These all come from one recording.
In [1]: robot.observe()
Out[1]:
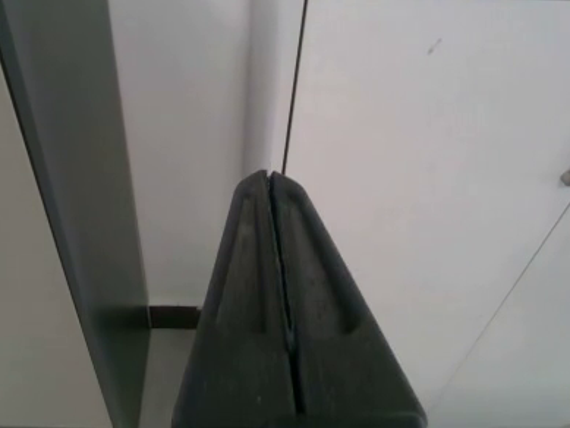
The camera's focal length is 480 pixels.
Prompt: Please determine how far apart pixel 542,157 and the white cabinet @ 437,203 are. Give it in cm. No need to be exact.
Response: 8 centimetres

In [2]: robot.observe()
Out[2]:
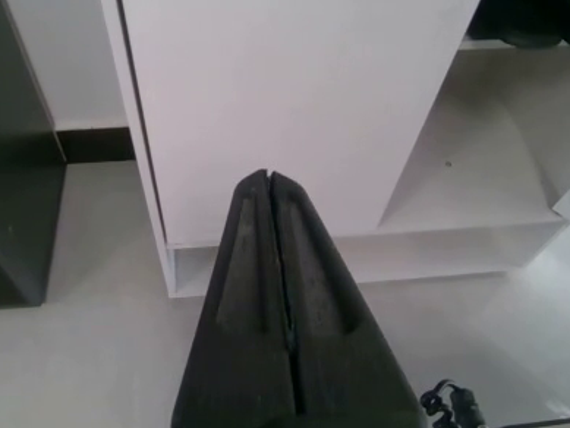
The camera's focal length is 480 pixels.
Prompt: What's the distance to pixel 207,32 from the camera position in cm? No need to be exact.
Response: 31 centimetres

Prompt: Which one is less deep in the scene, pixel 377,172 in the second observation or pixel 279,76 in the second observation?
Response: pixel 279,76 in the second observation

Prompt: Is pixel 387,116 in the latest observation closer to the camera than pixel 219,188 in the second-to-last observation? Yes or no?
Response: yes

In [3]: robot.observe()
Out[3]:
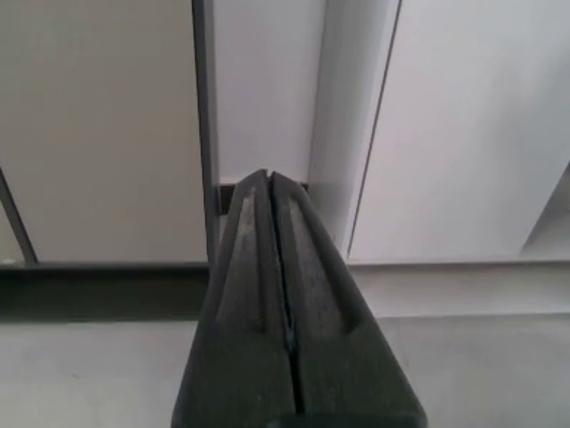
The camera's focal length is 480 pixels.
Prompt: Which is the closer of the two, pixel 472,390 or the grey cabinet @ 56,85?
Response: the grey cabinet @ 56,85

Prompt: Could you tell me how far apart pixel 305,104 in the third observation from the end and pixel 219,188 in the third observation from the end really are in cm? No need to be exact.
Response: 37 centimetres

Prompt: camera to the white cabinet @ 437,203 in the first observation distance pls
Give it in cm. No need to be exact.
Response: 41 centimetres

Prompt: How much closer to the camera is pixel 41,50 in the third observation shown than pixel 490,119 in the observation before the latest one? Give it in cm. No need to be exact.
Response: 23 centimetres

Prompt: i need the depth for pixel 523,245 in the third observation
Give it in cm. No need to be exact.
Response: 68 centimetres

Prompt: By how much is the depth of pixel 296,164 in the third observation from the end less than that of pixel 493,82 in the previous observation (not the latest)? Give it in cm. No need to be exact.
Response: 30 centimetres

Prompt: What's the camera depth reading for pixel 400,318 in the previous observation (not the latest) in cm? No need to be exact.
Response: 62 centimetres

